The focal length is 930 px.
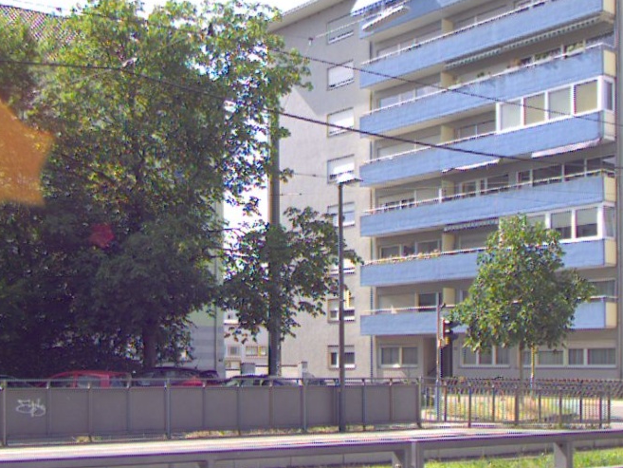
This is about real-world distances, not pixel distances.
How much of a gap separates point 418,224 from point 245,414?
3728 centimetres

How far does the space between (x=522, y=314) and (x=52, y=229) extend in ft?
50.8

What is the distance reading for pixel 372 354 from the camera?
54152 millimetres

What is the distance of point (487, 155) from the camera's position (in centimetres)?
4809

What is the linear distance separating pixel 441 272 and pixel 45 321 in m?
27.5

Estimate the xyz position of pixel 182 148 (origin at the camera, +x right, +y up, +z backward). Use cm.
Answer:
(-364, 227, -2627)

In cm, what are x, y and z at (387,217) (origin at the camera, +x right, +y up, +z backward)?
(396, 76, -5252)

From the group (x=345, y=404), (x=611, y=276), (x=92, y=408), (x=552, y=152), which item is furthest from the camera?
(x=552, y=152)

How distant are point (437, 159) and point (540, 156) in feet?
17.1

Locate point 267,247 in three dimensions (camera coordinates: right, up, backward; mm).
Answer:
(-1284, -363, -26388)

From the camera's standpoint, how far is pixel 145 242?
24906 millimetres

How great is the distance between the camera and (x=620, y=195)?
44854mm

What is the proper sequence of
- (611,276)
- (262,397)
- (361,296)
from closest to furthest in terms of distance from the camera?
1. (262,397)
2. (611,276)
3. (361,296)

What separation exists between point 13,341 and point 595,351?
28879 millimetres

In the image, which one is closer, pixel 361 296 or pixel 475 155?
pixel 475 155

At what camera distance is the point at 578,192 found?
146 ft

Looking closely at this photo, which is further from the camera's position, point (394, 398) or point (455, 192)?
point (455, 192)

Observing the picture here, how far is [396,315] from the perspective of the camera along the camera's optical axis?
169 feet

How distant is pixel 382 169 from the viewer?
53012 mm

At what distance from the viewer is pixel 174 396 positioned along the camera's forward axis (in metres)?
15.3

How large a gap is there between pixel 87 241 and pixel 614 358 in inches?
1050

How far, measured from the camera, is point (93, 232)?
25.2 meters

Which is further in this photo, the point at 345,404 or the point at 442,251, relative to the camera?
the point at 442,251
